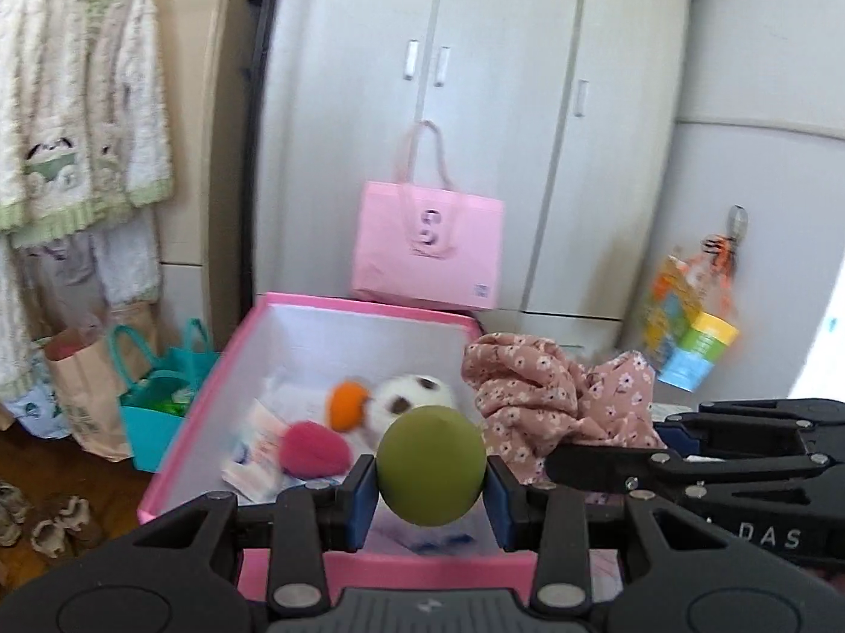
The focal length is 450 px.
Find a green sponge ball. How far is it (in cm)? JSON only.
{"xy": [433, 461], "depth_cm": 13.3}
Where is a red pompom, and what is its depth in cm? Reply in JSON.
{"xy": [312, 452], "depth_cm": 33.6}
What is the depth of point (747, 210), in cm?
77.7
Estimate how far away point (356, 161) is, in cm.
94.4
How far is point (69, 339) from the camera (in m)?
0.869
